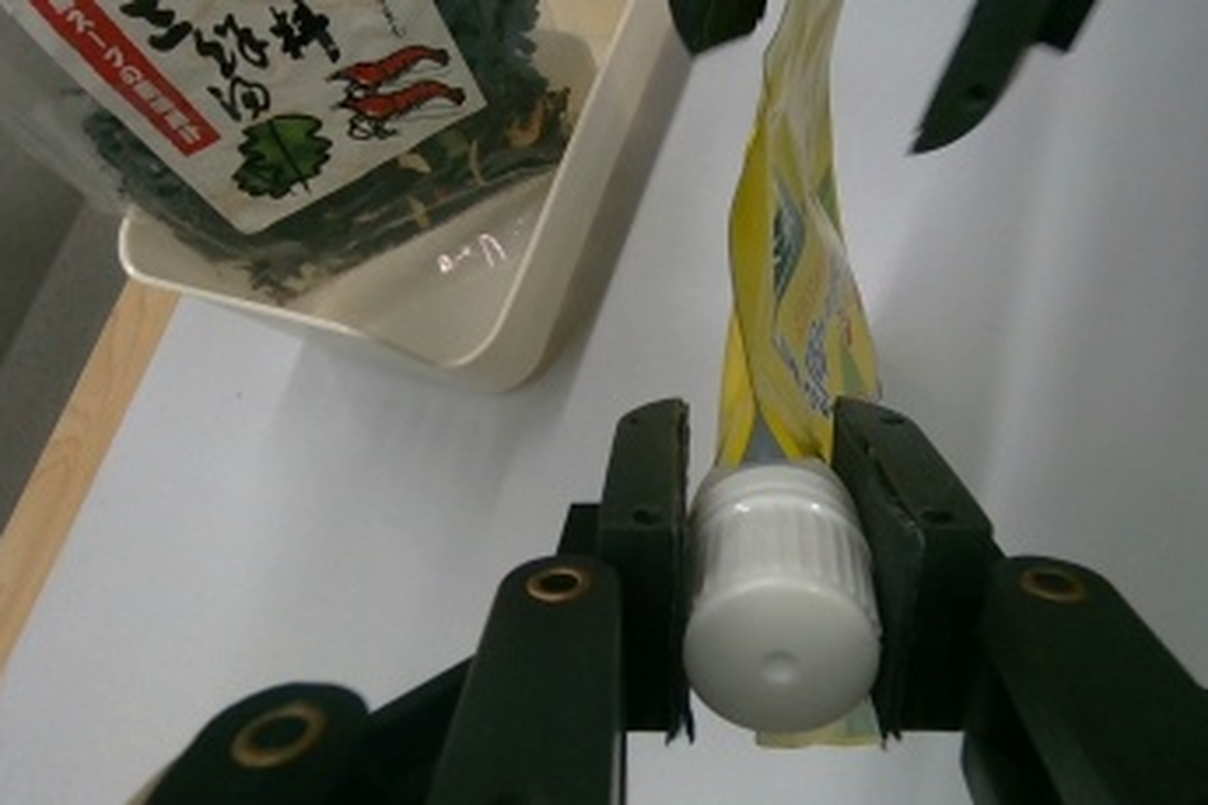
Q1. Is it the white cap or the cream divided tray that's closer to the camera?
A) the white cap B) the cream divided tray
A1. A

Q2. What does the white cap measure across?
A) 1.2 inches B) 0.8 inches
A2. B

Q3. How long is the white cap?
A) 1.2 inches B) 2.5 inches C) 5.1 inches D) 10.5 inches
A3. A

